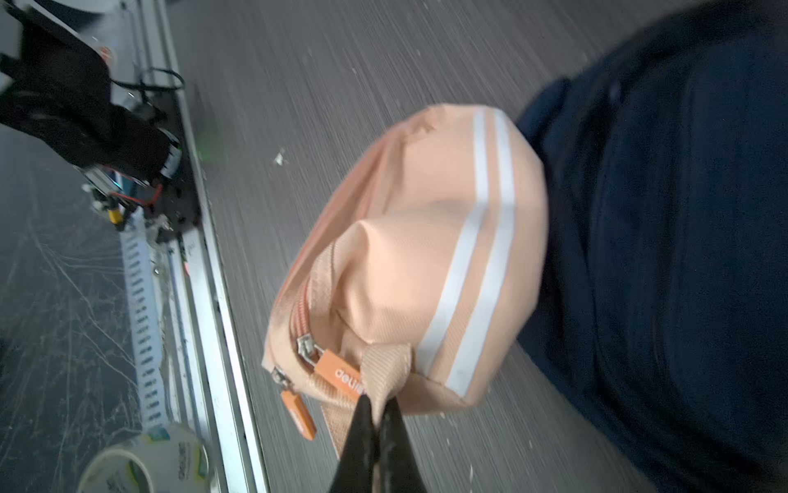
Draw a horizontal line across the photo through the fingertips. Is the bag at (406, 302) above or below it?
above
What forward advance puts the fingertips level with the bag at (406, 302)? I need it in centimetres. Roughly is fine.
3 cm
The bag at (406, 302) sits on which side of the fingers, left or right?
right
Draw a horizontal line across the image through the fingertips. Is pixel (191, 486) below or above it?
below
